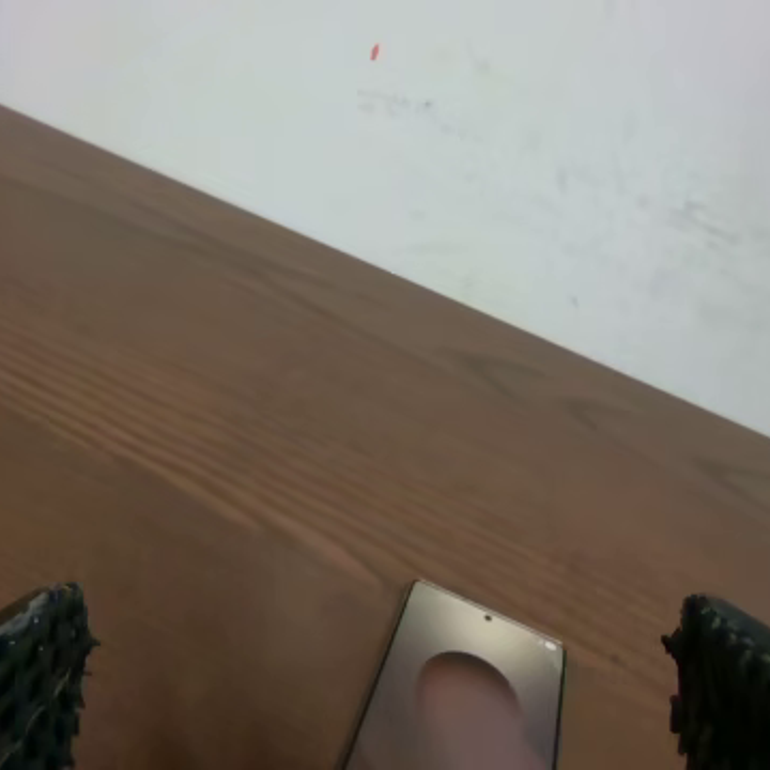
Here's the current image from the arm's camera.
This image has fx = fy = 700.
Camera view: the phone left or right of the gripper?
right
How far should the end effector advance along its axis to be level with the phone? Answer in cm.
13.0 cm
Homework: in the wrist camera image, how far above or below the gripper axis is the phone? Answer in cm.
down by 17.0 cm
